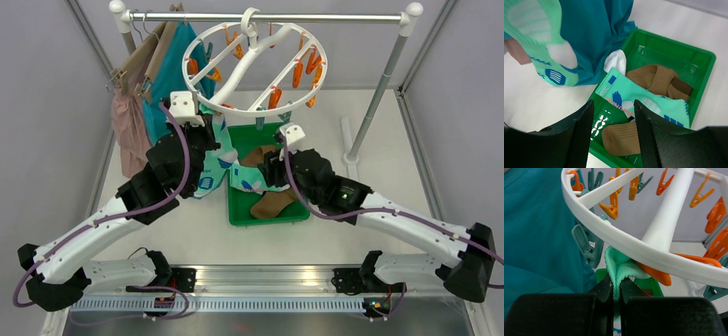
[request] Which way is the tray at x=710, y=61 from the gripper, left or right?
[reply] right
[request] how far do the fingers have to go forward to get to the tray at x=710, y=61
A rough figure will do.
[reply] 19 centimetres
